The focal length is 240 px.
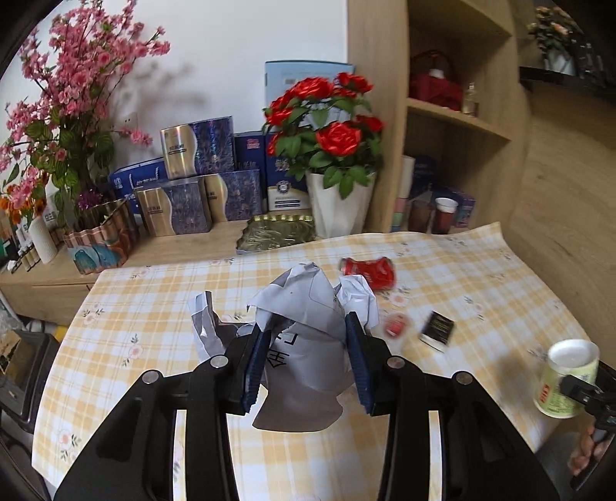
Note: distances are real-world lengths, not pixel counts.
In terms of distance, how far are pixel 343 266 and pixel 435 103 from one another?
0.618 m

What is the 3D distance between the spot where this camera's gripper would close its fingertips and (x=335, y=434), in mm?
197

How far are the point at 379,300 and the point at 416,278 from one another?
0.381 ft

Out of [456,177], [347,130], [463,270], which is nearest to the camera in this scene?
[347,130]

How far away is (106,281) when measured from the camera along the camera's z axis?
41.9cm

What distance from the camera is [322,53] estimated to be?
561 millimetres

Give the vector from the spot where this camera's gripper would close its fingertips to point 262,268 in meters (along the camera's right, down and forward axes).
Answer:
(-0.089, -0.009, 0.347)

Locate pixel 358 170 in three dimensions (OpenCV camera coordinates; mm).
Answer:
(99, -163, 425)

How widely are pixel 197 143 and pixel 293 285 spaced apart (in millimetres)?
621

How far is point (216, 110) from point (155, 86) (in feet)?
0.883

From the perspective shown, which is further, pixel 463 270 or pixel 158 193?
pixel 158 193

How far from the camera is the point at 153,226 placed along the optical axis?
2.081 feet

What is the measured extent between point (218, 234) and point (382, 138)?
0.511 m

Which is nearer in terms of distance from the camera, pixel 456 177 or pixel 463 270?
pixel 463 270

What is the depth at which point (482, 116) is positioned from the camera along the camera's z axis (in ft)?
1.699

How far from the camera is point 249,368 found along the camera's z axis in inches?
2.90

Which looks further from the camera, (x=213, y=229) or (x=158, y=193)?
(x=213, y=229)

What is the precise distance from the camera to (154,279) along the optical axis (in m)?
0.437

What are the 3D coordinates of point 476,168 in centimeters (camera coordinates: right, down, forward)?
(58.7, -30.3, 62.2)

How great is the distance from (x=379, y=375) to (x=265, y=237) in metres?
0.586

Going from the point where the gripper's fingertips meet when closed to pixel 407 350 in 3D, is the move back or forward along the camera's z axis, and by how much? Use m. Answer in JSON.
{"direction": "forward", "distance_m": 0.183}

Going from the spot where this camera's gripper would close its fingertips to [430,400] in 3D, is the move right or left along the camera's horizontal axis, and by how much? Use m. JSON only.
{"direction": "right", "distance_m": 0.041}

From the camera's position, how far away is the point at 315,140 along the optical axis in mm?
413

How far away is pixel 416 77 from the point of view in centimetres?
53.3

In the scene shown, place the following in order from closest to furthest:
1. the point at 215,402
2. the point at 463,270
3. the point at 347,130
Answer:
the point at 215,402, the point at 347,130, the point at 463,270

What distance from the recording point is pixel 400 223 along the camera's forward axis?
61.0 cm

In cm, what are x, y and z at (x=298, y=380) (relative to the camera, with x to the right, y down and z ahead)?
(-0.4, 6.0, 10.2)
